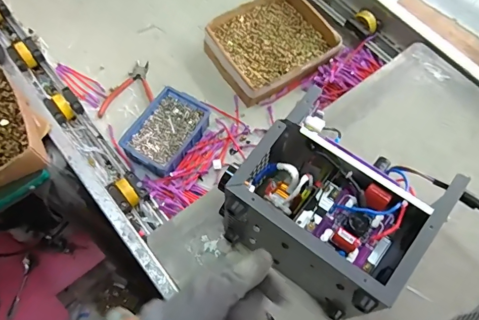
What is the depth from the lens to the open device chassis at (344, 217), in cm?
47.3
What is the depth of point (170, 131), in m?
0.637
